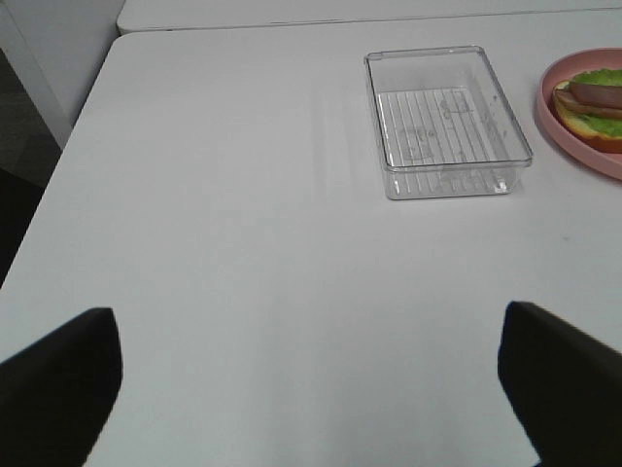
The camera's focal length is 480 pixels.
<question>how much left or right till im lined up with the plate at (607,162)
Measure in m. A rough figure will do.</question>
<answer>Around 0.29 meters right.</answer>
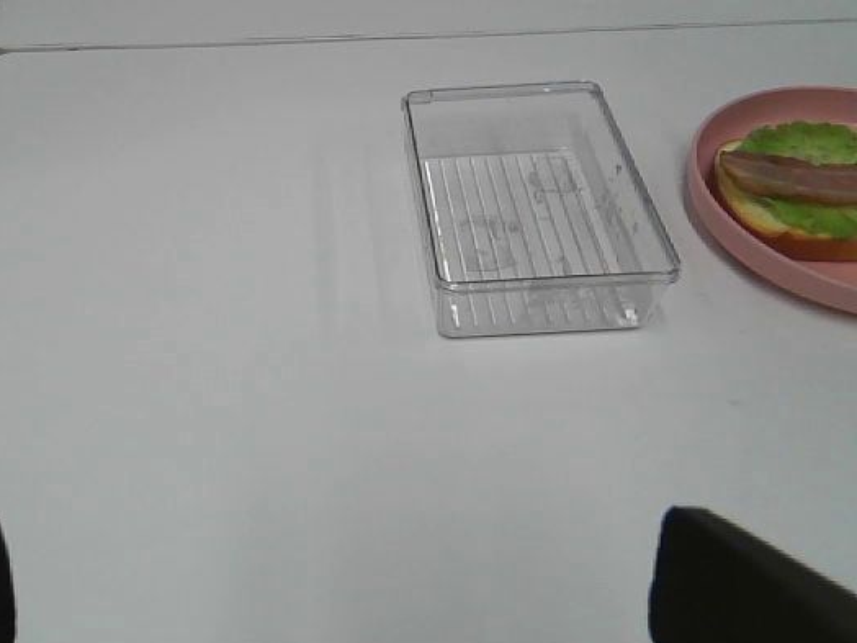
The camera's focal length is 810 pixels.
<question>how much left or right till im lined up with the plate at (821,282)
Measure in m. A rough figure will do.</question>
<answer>Around 0.28 meters right.</answer>
